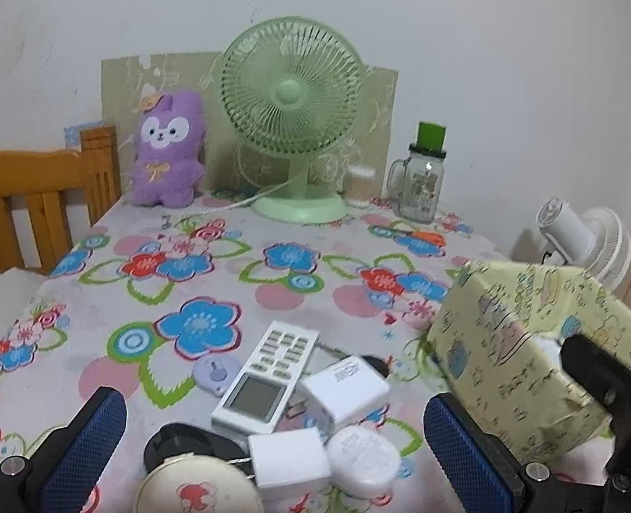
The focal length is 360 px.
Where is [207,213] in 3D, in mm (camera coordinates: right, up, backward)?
(-181, 75, -586)

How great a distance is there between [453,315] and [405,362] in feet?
0.204

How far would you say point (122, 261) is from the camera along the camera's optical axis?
1.369ft

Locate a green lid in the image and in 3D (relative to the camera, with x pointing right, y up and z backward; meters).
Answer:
(432, 137), at (0.213, 0.215, -0.601)

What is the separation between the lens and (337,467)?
19.4 cm

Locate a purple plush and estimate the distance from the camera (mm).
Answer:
(168, 151), 564 mm

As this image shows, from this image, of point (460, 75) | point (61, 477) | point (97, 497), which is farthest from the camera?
point (460, 75)

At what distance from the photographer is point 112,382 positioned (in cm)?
24.4

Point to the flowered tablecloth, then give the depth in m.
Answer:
(211, 259), 0.446 m

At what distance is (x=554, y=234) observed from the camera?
0.724 m

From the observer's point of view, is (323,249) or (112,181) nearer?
(323,249)

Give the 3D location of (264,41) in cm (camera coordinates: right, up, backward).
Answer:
(-6.2, 30.1, -43.1)

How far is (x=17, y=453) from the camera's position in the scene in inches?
6.26

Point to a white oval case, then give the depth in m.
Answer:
[363,457], 0.199 m

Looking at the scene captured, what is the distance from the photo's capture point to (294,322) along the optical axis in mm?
347

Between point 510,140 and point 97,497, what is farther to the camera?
point 510,140

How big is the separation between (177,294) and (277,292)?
0.109 metres

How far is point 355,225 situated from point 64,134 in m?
0.621

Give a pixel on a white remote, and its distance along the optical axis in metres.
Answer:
[267, 385], 0.248 metres

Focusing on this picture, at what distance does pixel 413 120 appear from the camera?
2.349ft

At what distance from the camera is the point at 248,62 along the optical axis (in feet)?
1.457

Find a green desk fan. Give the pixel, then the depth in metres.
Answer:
(296, 113), 0.472 metres

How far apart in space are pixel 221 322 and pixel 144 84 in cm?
53.4
